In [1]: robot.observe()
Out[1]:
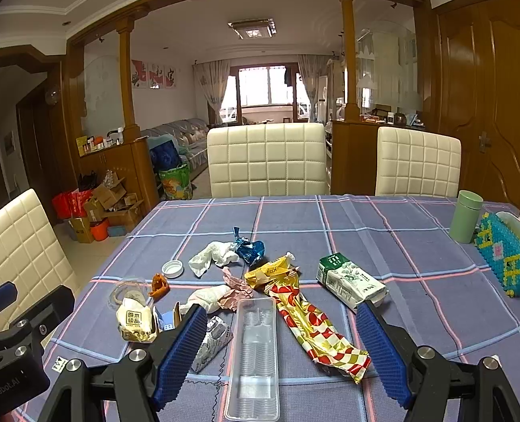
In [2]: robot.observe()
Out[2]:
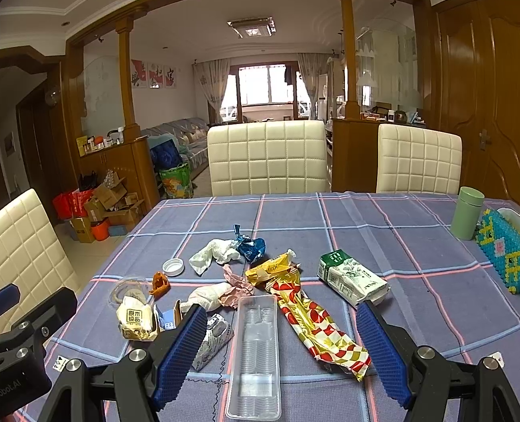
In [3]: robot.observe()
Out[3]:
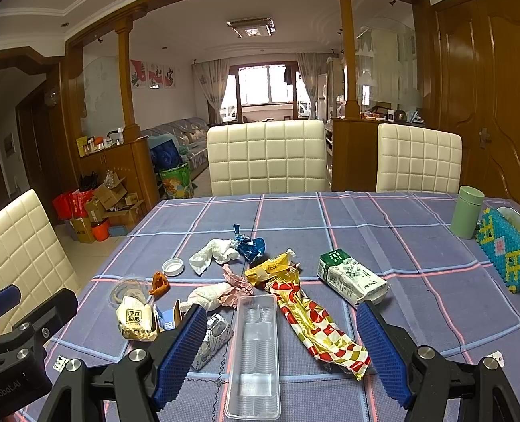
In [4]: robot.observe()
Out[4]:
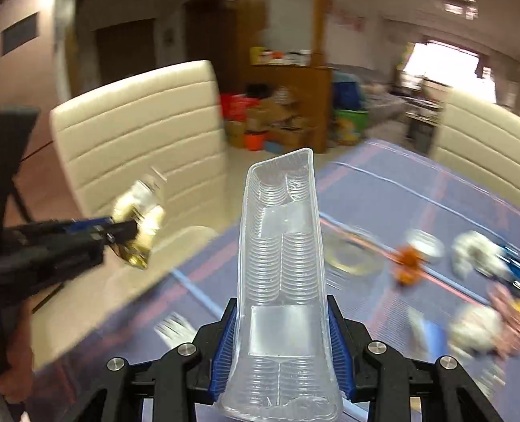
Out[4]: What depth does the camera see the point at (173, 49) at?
296.6 cm
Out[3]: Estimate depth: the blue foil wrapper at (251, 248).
42.2 cm
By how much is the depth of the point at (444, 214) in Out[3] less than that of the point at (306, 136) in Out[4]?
175.8 cm
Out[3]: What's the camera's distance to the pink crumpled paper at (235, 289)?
33.9 cm
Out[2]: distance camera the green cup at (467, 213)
39.6 cm
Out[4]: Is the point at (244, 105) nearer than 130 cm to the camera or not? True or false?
false
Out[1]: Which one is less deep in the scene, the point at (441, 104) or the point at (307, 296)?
the point at (307, 296)
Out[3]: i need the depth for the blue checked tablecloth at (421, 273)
34.4 cm
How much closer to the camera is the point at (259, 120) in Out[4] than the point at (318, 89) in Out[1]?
289.9 cm
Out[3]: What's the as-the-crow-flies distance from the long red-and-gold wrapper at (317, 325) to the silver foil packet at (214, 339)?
13.1 cm
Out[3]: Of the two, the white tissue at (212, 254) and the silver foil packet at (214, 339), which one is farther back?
the white tissue
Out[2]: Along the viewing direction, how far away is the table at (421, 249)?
40.6 cm
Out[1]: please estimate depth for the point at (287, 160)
79.1 cm
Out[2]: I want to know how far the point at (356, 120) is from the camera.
181.7 cm
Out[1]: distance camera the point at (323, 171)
78.1 cm
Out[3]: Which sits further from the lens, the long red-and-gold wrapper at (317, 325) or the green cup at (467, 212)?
the green cup
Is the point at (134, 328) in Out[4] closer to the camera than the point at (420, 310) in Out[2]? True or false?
true
